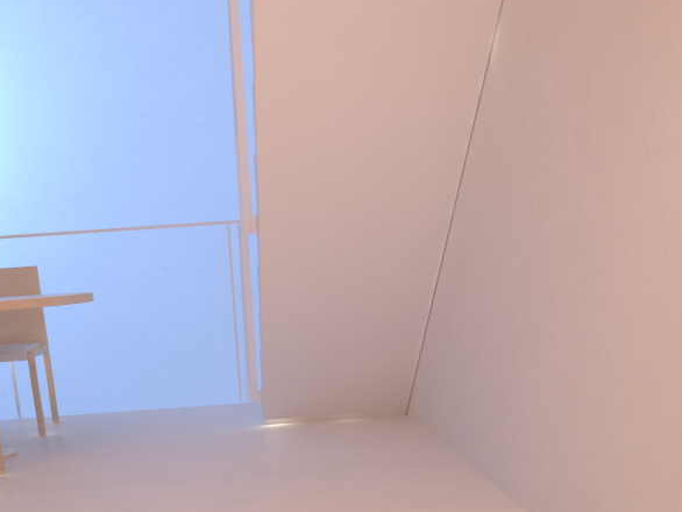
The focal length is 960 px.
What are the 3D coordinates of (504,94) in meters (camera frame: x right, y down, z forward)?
(0.24, -0.21, 1.67)

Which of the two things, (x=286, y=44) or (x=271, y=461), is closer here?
(x=286, y=44)

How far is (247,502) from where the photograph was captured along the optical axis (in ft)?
5.31

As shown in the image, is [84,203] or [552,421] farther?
[84,203]

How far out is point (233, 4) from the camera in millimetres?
2053

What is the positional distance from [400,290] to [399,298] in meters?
0.03

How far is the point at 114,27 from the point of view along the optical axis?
350 inches

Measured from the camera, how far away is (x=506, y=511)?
147cm

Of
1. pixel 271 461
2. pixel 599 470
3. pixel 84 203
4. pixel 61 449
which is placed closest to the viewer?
pixel 599 470

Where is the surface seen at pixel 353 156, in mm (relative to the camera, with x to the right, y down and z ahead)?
(19, -154, 1870)

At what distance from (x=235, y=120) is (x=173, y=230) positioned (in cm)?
656

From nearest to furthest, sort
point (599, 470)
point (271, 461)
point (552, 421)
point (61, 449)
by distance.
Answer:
point (599, 470)
point (552, 421)
point (271, 461)
point (61, 449)

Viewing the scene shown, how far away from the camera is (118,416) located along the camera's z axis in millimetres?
2780

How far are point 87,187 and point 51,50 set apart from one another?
100cm

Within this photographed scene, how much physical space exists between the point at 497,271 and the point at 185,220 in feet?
24.4

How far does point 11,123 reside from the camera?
8.78 metres

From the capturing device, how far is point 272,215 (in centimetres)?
195

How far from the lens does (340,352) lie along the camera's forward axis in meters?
2.29

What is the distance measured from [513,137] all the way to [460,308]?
0.41 meters

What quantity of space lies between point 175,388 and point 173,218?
1.39m

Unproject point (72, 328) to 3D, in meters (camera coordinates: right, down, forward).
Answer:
(-2.35, 0.57, 8.81)

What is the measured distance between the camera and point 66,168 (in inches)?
347

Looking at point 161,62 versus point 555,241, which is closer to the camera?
point 555,241
